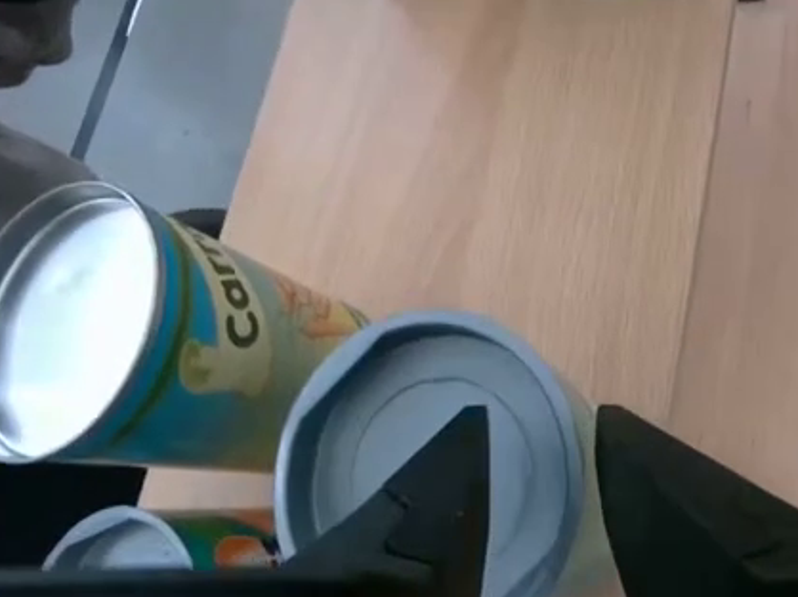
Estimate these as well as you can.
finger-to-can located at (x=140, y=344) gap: 0.089 m
